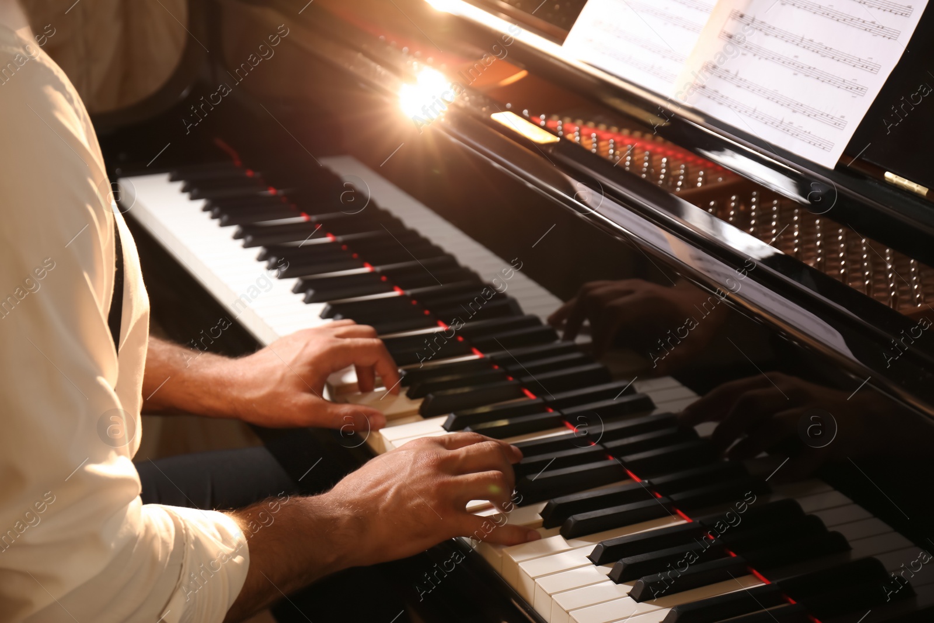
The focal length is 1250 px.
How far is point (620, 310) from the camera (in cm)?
80.6
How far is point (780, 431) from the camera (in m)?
0.726
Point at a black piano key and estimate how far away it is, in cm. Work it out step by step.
Pixel: (736, 566)
Edge pixels: (630, 592), (844, 538)
Span in pixels = √((844 - 630)² + (592 - 538)²) = 221 px
True span ≈ 13.0 cm
Depth = focal length × true span / span in pixels = 1250 × 13.0 / 221 = 73.5 cm
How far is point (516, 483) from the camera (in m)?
0.808
